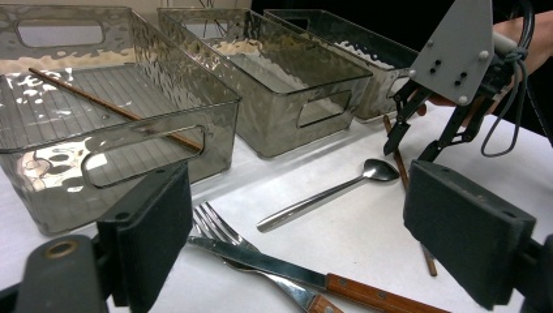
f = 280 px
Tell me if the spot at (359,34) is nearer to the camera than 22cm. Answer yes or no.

no

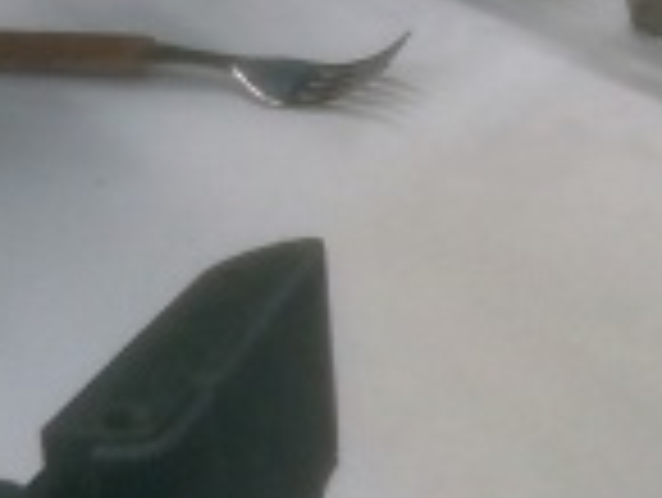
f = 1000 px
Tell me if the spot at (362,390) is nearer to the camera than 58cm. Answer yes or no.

yes

